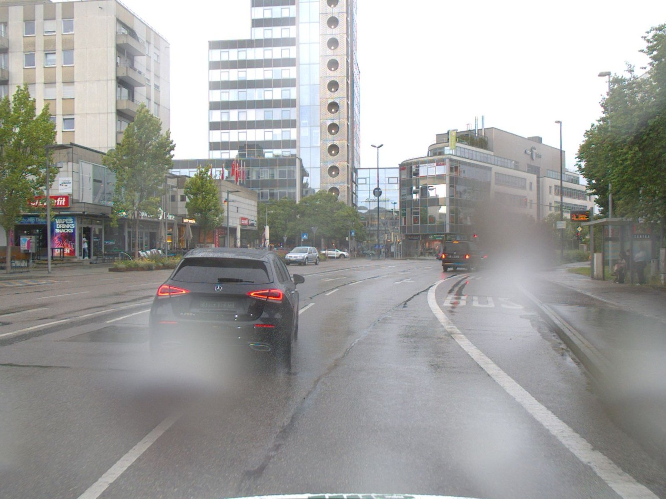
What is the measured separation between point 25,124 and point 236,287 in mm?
30861

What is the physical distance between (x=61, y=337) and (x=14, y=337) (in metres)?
0.88

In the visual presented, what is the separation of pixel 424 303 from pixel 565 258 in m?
49.9

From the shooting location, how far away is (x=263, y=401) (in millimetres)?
7273

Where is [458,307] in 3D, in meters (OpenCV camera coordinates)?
(3.24, 1.44, 17.43)

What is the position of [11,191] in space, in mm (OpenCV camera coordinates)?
(-16310, -2833, 33936)

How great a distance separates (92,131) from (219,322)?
61434 millimetres

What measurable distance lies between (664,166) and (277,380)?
52.0 ft

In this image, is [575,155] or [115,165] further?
[115,165]

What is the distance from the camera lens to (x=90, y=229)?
49.7 metres

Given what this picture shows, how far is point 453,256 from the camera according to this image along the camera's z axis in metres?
44.2

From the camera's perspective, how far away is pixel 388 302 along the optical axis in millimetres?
18889

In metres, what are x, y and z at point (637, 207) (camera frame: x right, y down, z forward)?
(8.87, -1.17, 19.70)

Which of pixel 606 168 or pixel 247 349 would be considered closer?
pixel 247 349

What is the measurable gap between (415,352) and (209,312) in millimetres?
3670

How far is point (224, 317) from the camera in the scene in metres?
7.43

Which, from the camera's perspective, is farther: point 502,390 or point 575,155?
point 575,155

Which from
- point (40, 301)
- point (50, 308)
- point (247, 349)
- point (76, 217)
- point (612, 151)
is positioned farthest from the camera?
point (76, 217)

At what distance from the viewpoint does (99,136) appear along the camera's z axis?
63681mm

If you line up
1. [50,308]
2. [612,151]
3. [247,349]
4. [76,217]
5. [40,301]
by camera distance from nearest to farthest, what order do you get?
[247,349], [50,308], [40,301], [612,151], [76,217]

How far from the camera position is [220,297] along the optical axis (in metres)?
7.44

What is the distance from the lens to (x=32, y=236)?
4211cm

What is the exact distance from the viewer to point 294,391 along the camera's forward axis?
7.07 meters
